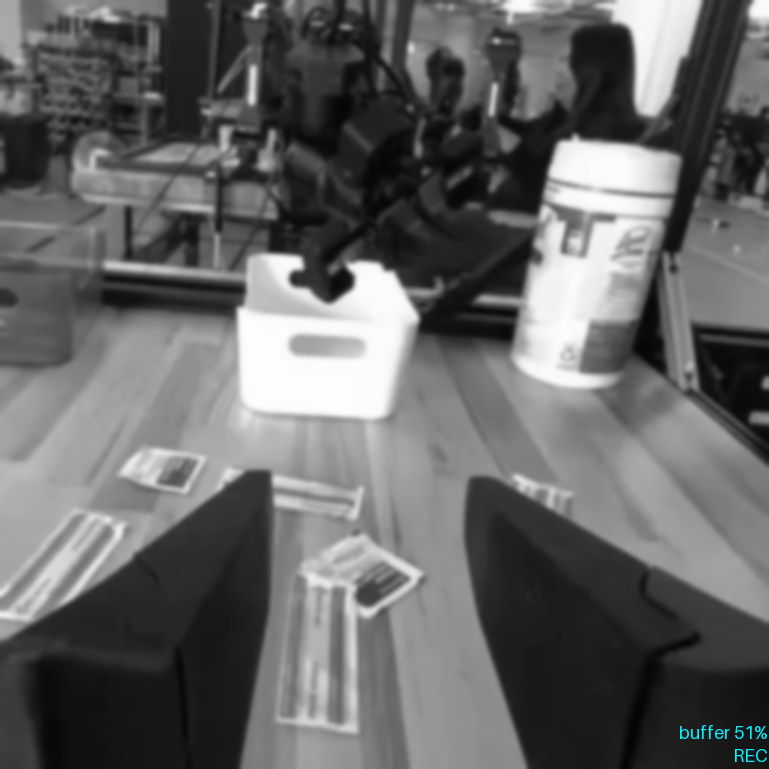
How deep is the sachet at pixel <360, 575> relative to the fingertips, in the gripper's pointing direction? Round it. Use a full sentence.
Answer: Moving straight along its axis, the tool tip reaches the level of the sachet at pixel <360, 575> after 22cm.
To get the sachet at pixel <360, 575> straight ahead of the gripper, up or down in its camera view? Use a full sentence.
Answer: In the wrist camera image, pointing straight at the sachet at pixel <360, 575> requires the gripper to move down.
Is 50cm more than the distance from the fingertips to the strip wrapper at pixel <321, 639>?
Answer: Yes.
